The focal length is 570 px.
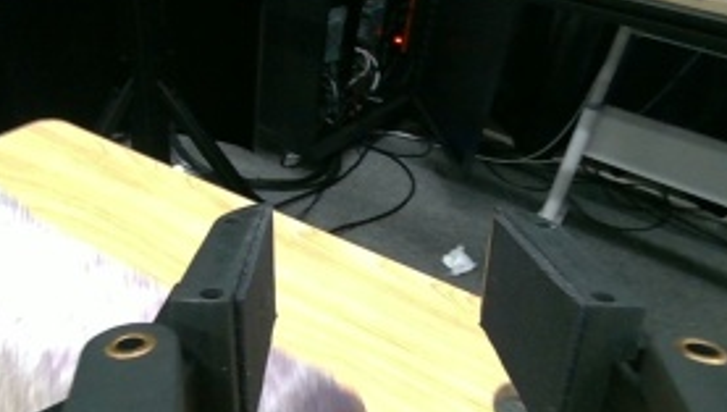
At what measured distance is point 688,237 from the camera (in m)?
1.739

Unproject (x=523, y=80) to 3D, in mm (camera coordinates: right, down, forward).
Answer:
(520, -410, 1913)

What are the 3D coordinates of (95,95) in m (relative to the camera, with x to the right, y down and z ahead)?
(-0.691, -0.284, 1.447)

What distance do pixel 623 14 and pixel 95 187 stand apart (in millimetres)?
780

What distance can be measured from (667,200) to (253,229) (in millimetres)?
2035

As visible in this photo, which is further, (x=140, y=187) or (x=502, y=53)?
(x=502, y=53)

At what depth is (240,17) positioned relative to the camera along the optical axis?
1.451m

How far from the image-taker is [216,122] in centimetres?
160.7

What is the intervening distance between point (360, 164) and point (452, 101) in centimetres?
34.9

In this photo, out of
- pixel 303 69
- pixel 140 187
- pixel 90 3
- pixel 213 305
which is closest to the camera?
pixel 213 305

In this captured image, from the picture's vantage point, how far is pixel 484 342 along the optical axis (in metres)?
0.412

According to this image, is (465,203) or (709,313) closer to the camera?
(709,313)

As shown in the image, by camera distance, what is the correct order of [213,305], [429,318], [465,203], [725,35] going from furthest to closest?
[465,203], [725,35], [429,318], [213,305]

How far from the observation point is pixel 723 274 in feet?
5.277

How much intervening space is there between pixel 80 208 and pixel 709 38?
85.8 cm

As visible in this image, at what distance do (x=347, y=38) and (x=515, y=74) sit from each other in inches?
22.46

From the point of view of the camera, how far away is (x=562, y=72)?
1829 mm

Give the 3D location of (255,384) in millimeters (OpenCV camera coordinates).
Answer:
(-16, 26, 81)

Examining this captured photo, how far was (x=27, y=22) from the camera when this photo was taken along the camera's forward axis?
1.217m

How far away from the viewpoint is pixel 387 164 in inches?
73.83

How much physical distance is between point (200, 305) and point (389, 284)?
38.6cm

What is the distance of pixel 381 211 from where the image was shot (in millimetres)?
1637

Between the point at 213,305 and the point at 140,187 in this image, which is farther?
the point at 140,187
